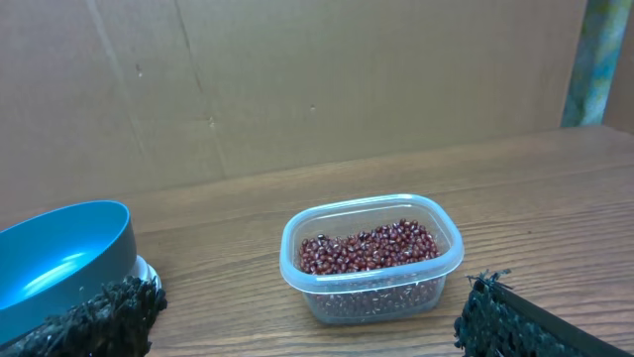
(1) I want to know how far the spot at (433, 218) is from the camera. Use centimetres.
Solution: 31.6 cm.
(2) I want to know how far the spot at (401, 144) is from the camera. Use centimetres.
Solution: 62.6 cm.
(3) I want to know how far the spot at (139, 16) is from the camera. Use centimetres.
Solution: 52.1 cm.
(4) I want to know how far the spot at (79, 19) is from the camera. Use centimetres.
Solution: 51.9 cm.
